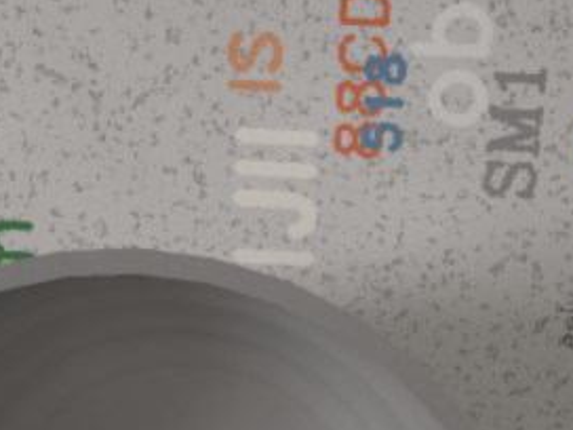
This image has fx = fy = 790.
**From where this photo was taken, how far away is the spot at pixel (496, 266) in cm?**
11.7 cm

**What is the direct line distance between the spot at pixel (255, 192) and the spot at pixel (542, 308) in cm?**
4.7 cm

**the depth at the spot at pixel (266, 169) in cm?**
11.9 cm

**Can you tell if the spot at pixel (277, 357) is more than 20 cm away from the camera?**
no

